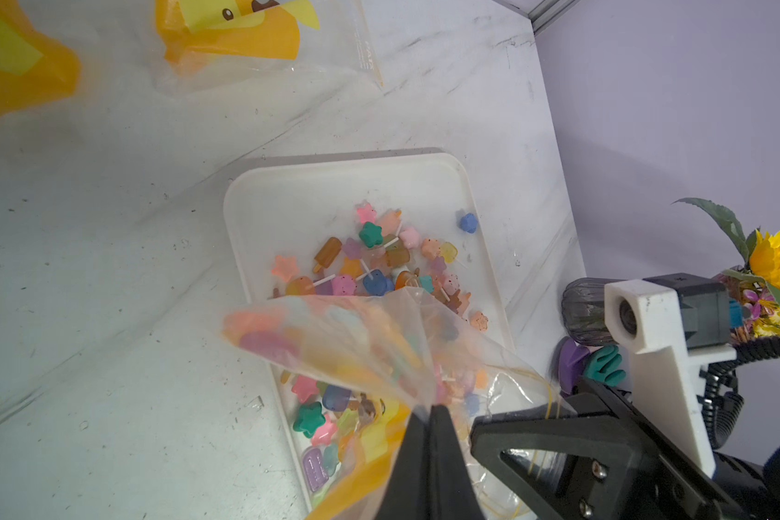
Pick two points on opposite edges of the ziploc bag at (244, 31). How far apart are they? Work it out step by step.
Actual span ≈ 20.0 cm
Opposite edges: (139, 31), (367, 31)
Span in pixels = 367 - 139 = 228 px
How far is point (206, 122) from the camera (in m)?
0.241
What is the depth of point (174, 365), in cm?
20.9
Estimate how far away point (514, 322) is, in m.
0.434
